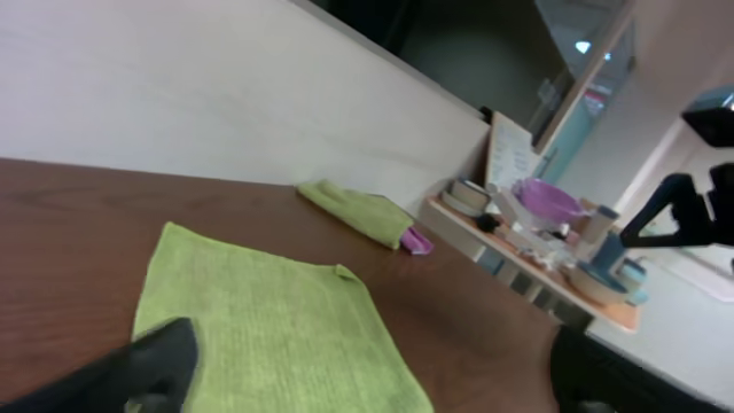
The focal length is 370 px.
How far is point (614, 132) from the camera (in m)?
2.505
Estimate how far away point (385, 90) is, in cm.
101.2
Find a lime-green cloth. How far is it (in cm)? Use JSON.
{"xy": [299, 355], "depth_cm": 40.8}
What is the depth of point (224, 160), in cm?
75.6
